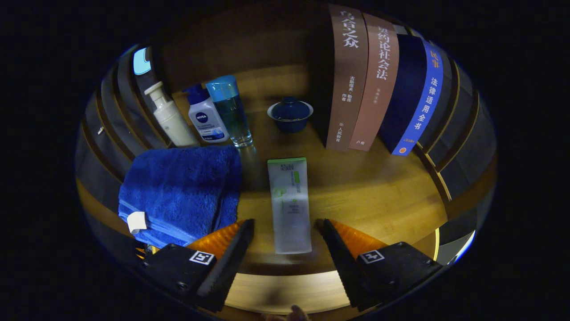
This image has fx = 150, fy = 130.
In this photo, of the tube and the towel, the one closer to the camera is the towel.
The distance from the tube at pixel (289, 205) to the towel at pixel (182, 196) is 12.1 centimetres.
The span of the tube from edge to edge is 4.4 centimetres.
